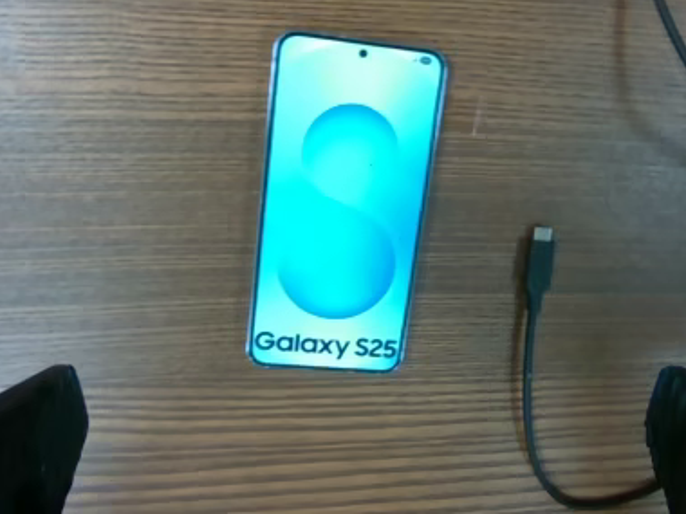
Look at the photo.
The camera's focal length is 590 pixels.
### From end to end, how long is the phone? In mm, please.
143 millimetres.

### Ignore everything else; how wide is the phone? In mm, please.
70 millimetres.

